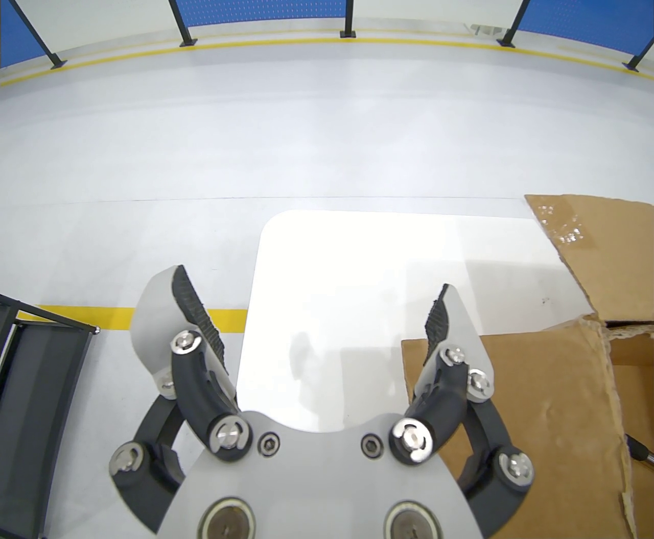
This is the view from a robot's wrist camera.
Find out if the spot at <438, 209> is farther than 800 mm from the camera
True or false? true
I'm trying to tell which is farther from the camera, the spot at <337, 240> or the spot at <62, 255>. the spot at <62, 255>
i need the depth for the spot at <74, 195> ~1296 mm
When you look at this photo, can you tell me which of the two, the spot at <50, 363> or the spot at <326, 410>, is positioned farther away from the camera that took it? the spot at <50, 363>
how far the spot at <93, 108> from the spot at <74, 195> ~904 mm
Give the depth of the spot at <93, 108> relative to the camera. ~1660 mm
